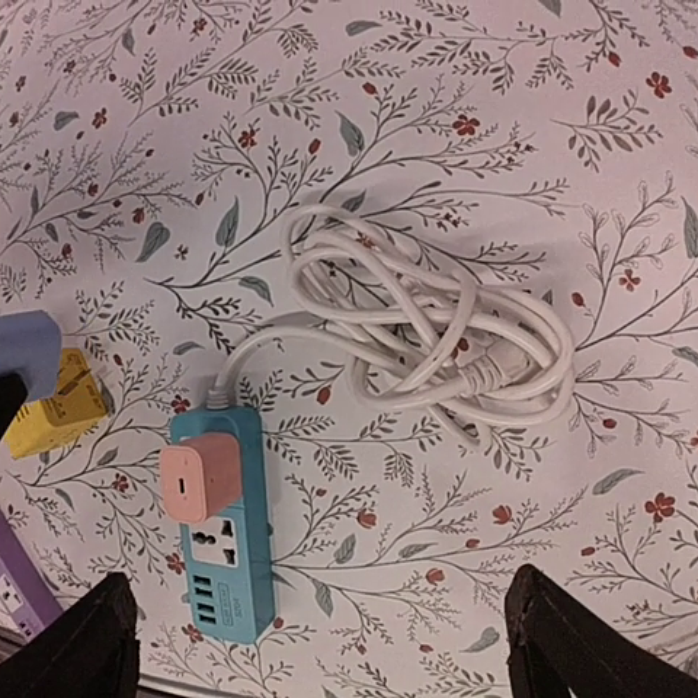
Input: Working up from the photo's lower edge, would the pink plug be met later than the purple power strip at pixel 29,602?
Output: yes
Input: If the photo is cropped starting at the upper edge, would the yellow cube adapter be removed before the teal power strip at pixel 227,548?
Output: yes
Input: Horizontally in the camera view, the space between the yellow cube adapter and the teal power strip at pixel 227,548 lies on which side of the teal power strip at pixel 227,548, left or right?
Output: left
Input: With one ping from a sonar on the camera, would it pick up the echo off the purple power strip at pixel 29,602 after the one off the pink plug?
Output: yes
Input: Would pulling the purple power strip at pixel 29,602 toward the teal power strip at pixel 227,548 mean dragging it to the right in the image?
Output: yes
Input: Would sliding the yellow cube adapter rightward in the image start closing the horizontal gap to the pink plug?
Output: yes
